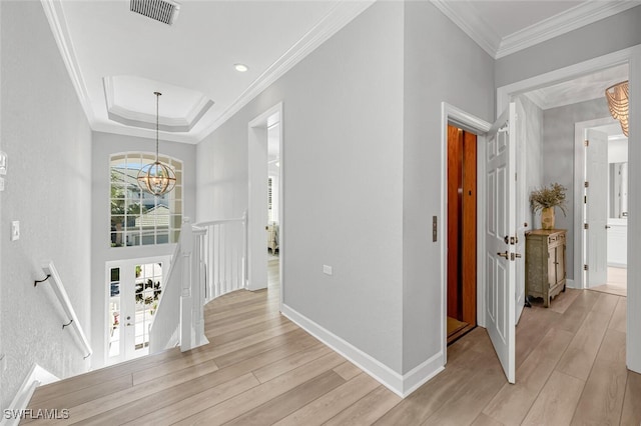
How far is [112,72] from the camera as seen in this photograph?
3.40m

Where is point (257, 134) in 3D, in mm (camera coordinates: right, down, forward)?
(-891, -1119, 3980)

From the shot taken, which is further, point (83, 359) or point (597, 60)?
point (83, 359)

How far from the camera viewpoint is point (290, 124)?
3.04m

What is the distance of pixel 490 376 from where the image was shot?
2039 mm

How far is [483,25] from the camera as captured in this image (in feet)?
8.07

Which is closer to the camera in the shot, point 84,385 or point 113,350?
point 84,385

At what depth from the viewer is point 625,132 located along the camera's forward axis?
9.11ft

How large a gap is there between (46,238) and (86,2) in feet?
6.42

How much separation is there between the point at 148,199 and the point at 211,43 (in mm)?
4759

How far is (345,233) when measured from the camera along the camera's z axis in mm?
2373

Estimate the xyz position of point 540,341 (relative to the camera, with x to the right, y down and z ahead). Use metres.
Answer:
(2.03, 1.19, 2.58)

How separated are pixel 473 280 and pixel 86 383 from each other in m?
3.38

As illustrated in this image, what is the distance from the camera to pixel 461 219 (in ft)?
10.0

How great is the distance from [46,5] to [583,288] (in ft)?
22.2

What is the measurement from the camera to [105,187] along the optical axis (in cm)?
579

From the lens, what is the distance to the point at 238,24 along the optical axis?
2529 millimetres

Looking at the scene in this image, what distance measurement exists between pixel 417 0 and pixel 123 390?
3.32 metres

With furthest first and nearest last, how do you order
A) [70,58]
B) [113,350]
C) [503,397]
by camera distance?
1. [113,350]
2. [70,58]
3. [503,397]

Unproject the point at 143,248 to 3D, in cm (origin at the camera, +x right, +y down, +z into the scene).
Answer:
(-393, 79, 621)

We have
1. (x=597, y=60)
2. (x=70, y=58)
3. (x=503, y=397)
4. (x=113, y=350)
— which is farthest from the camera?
(x=113, y=350)

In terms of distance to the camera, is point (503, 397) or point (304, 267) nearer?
point (503, 397)

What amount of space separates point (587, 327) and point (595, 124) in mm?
2979
